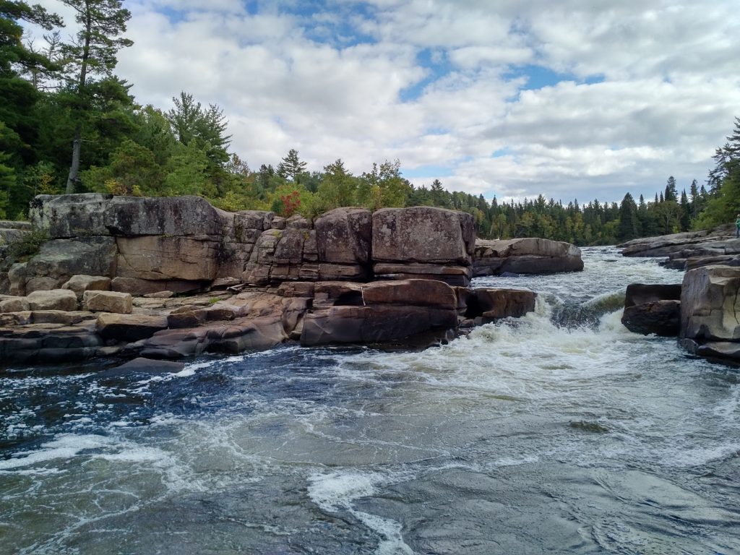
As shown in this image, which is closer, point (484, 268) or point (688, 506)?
point (688, 506)

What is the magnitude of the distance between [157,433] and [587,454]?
6007 millimetres

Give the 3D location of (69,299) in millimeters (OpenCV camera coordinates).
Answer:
(-8389, 614, 11906)

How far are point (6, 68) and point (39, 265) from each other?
14.5 m

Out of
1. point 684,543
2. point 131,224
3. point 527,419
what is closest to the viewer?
point 684,543

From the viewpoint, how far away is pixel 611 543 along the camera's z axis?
3668mm

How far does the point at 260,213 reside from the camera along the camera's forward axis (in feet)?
53.4

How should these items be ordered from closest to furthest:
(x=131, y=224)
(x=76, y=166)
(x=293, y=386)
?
(x=293, y=386) → (x=131, y=224) → (x=76, y=166)

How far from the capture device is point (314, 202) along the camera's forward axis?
15828 millimetres

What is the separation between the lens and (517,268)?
74.7 feet

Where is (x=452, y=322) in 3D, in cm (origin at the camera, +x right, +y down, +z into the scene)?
(242, 133, 1260)

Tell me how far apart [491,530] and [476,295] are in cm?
1013

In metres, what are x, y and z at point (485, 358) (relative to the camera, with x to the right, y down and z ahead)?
(2.78, 1.96, 10.29)

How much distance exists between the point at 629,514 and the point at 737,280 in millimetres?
8560

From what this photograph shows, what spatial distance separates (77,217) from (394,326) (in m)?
11.4

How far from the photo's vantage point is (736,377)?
8.34 m

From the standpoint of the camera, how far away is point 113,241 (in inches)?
579

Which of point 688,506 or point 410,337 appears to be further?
point 410,337

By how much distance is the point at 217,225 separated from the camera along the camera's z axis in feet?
50.6

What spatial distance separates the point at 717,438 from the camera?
572 centimetres

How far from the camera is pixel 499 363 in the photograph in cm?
987

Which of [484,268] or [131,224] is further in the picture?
[484,268]

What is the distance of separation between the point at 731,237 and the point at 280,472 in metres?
29.4
